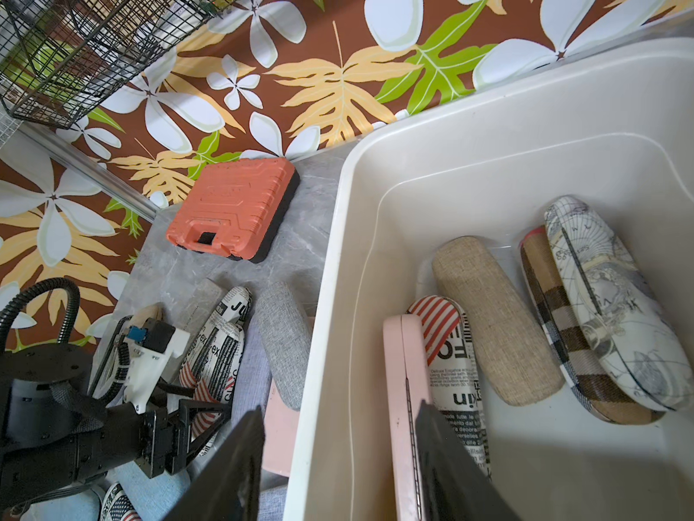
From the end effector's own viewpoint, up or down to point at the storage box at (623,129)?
Should be up.
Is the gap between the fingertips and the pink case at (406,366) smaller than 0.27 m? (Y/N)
Y.
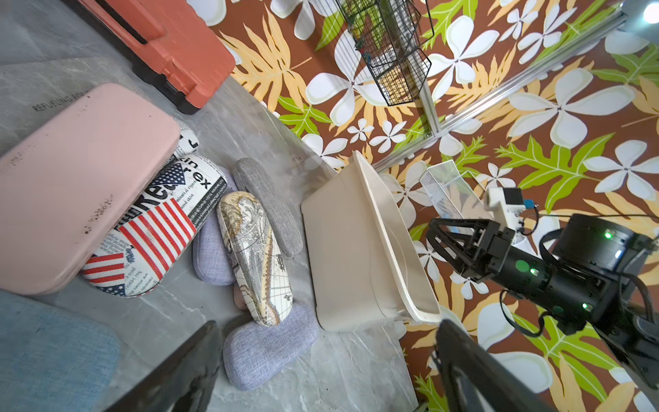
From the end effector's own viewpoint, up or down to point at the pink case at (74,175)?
Should be up.
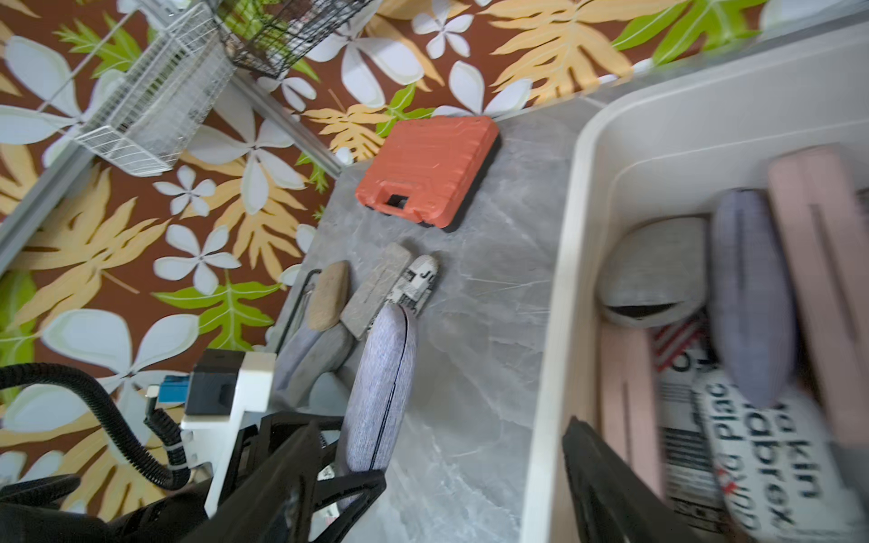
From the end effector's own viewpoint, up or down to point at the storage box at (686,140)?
Should be up.
